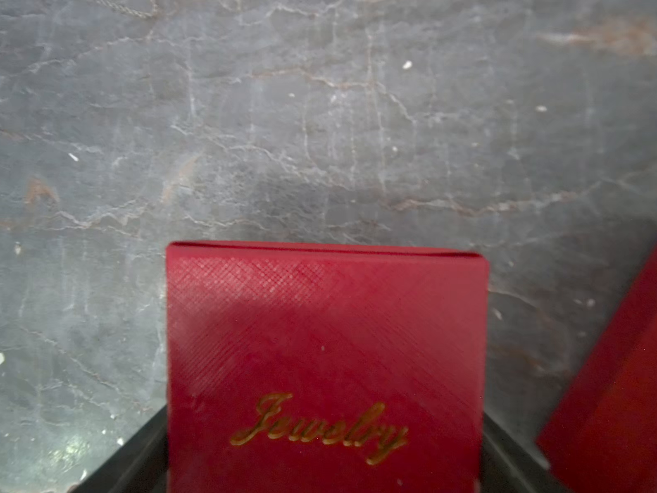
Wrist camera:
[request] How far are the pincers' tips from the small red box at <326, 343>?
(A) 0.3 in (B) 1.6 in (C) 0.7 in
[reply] B
